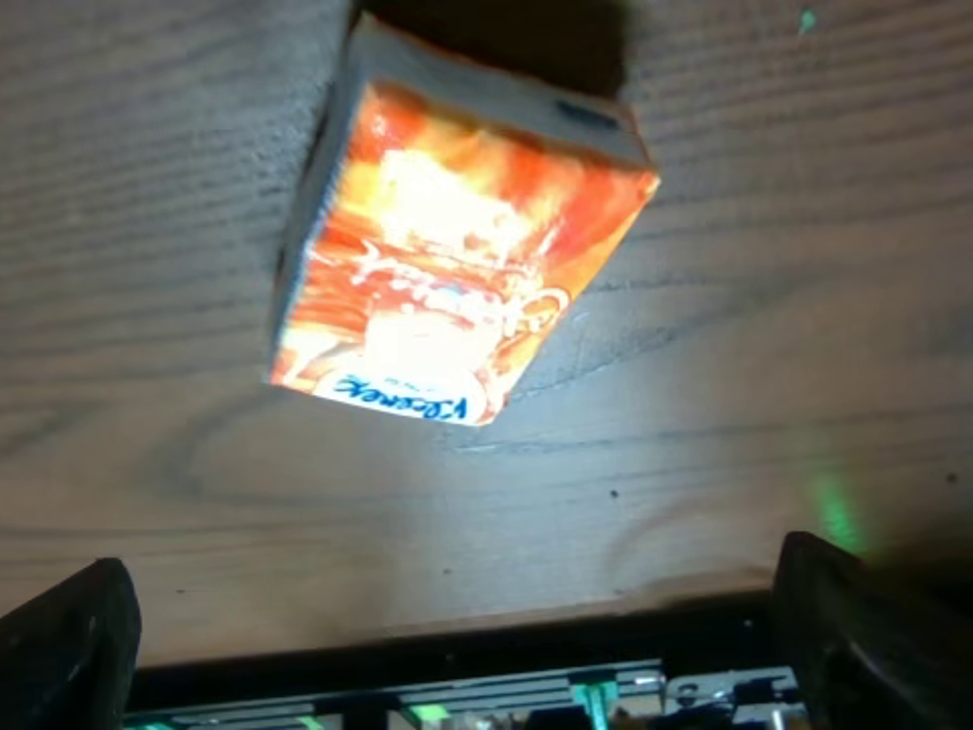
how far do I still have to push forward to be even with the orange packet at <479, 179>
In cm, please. 3.3
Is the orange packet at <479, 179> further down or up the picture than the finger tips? up
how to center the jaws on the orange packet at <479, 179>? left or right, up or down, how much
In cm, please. right by 0.6; up by 5.5
